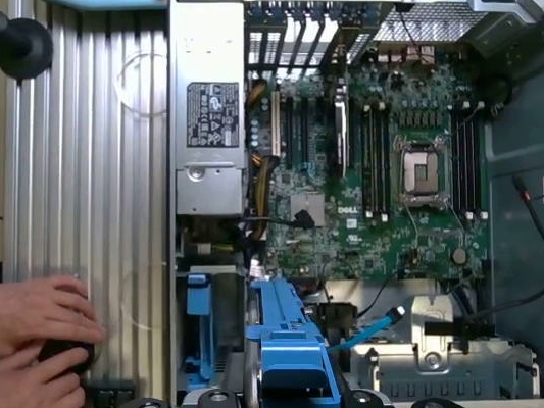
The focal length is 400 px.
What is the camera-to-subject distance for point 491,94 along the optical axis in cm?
54.7

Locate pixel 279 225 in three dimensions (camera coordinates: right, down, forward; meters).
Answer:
(0.009, 0.030, 0.536)

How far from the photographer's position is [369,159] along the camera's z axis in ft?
1.73

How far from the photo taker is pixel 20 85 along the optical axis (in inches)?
21.45

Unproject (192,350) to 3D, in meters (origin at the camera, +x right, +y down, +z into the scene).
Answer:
(-0.086, 0.159, 0.427)

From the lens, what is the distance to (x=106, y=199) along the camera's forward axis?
543 millimetres

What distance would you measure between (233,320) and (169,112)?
8.70 inches

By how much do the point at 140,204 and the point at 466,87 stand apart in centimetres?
47.5

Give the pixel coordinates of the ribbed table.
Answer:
(98, 168)

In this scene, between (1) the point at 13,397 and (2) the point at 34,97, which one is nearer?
(1) the point at 13,397

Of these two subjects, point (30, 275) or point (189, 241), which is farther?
point (30, 275)

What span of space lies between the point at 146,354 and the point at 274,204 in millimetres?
268

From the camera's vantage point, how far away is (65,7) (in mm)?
554

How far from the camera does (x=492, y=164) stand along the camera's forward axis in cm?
55.3

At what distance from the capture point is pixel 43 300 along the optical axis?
0.46 m

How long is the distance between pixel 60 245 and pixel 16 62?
0.849 ft

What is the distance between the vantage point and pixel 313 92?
0.55m
